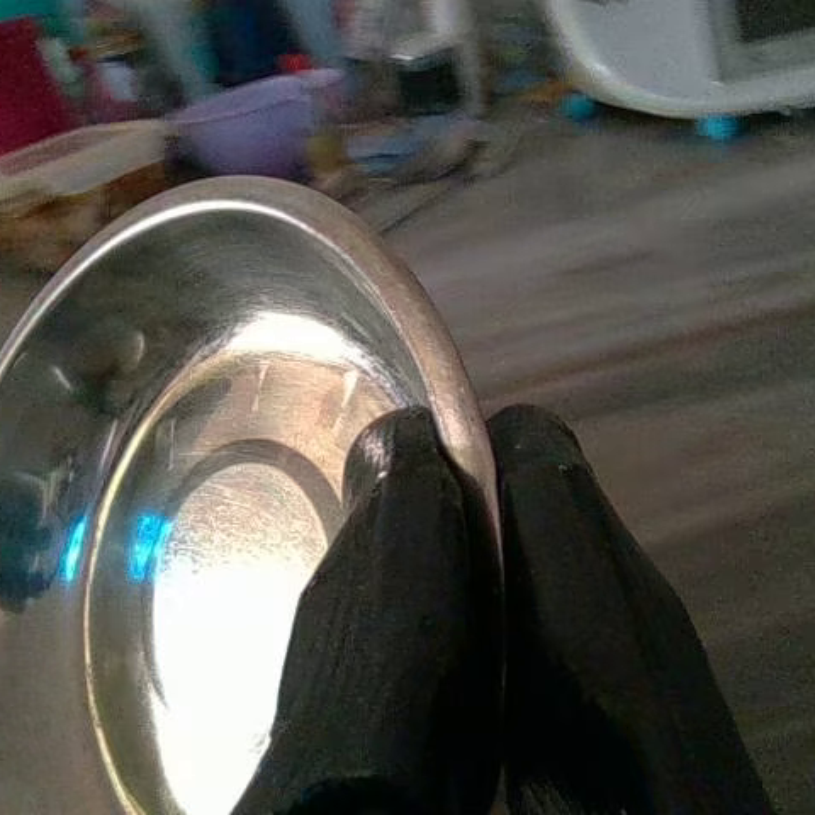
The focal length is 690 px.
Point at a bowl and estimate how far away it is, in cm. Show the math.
Location: (252, 128)
Edges: (192, 156), (313, 116)
Size in pixels = √((313 - 192)² + (156 - 116)²) = 127 px
Actual size ≈ 9.3 cm
Depth = focal length · actual size / size in pixels = 690 · 9.3 / 127 = 50.5 cm
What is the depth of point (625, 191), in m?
0.332
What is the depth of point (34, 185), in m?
0.423
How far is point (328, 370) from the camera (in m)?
0.139
